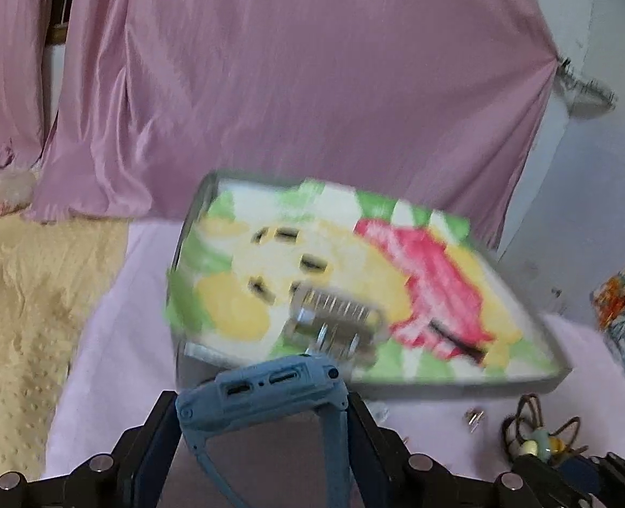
1. Do you see a blue watch anywhere?
yep
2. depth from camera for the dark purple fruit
dark purple fruit not found
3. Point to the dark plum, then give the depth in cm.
can't see any dark plum
